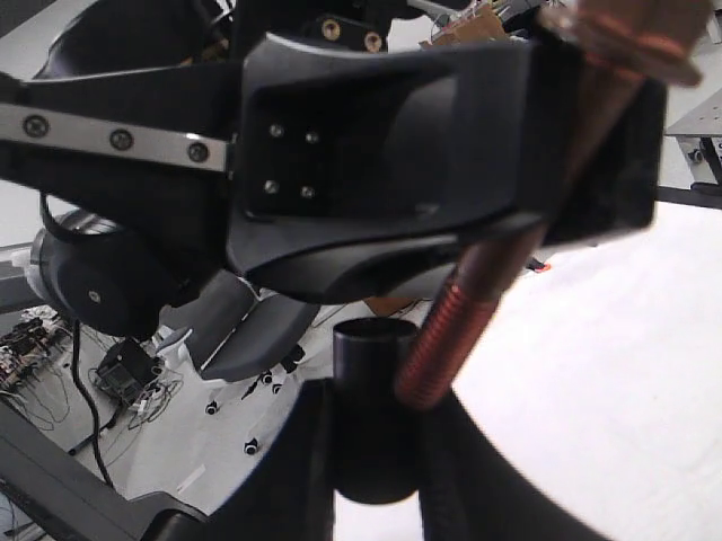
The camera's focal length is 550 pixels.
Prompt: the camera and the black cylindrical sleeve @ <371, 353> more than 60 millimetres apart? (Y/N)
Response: Y

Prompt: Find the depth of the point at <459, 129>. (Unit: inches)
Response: 3.5 inches

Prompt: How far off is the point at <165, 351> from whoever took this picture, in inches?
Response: 85.4 inches

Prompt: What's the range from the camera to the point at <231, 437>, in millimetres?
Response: 2529 millimetres

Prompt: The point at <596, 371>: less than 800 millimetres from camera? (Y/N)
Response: Y

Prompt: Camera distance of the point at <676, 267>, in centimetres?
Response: 60.9 centimetres

